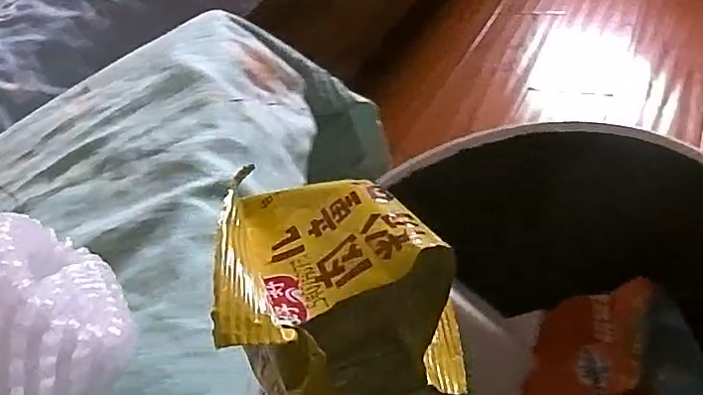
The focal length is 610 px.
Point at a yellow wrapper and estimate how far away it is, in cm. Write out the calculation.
Location: (332, 286)
Edges: (214, 315), (449, 292)
Apparent size = sqrt((449 - 214)**2 + (315 - 292)**2) = 236 px
Physical size ~ 4.3 cm
Depth = focal length * physical size / apparent size = 610 * 4.3 / 236 = 11.1 cm
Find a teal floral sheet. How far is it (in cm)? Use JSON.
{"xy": [127, 161], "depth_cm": 31.4}
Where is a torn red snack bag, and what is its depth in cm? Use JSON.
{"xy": [591, 340], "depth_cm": 23.4}
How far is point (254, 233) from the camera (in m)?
0.125
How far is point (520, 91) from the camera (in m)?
0.995
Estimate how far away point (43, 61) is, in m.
0.685
